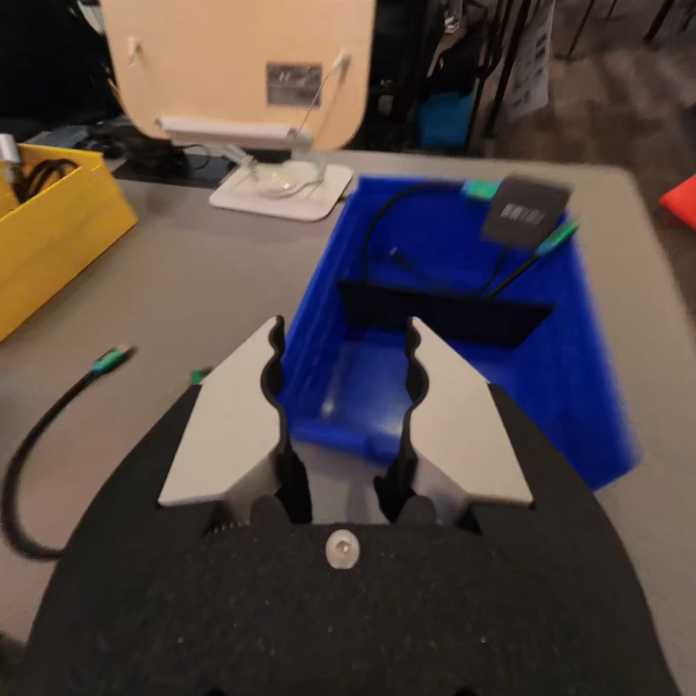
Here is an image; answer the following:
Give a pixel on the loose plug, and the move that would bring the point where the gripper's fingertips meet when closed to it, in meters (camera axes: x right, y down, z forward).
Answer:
(109, 361), offset (-0.270, 0.031, 0.179)

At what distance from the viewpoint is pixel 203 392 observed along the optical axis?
0.088m

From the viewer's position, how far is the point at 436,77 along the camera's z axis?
1.608m

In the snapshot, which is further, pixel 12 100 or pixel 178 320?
pixel 12 100

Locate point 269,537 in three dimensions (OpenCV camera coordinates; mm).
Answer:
(-14, 33, 51)

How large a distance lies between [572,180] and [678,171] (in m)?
1.917

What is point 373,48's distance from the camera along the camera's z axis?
1.310 metres

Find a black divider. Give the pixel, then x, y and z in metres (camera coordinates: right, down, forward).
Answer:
(444,316), at (0.096, -0.031, 0.288)

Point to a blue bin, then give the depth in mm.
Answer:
[587, 376], 199 mm

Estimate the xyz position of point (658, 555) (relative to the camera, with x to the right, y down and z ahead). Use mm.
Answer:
(225, 150, 212)

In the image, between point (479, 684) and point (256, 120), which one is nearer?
point (479, 684)

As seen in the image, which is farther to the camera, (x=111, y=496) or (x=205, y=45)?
(x=205, y=45)

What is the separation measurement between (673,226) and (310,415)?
1.994m

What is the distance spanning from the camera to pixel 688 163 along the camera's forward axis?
5.276ft

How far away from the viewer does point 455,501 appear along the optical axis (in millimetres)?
63

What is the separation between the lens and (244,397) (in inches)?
3.39

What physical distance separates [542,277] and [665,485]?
19.9cm

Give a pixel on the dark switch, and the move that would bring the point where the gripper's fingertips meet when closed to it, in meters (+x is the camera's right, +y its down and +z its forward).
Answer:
(527, 211), offset (0.171, -0.115, 0.125)

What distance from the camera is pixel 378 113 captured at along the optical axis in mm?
1900

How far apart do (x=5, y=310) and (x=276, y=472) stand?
1.680ft

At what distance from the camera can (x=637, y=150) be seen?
67.48 inches
